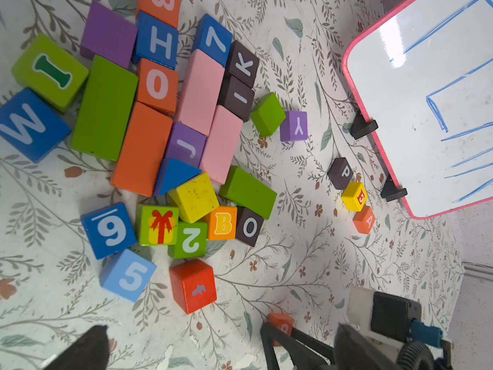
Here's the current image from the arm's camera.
**In this frame rotated by 180 degrees, is the green block at (x=46, y=70) to the right or left of the pink bar at (x=200, y=92)?**
right

**Knock the green block at (x=46, y=70) into the pink bar at (x=200, y=92): which way does the pink bar at (x=200, y=92) go on camera, left or right?**
right

